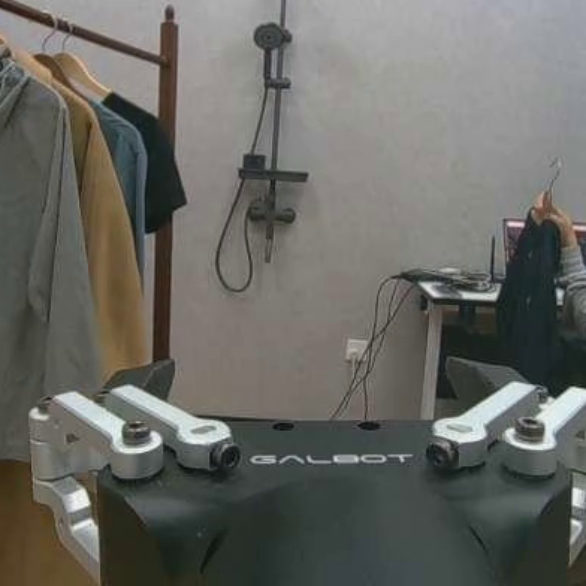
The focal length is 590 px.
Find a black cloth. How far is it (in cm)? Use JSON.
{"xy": [165, 189], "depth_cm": 122.0}
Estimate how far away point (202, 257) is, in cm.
250.8
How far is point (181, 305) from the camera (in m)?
2.524
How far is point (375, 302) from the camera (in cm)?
251.5
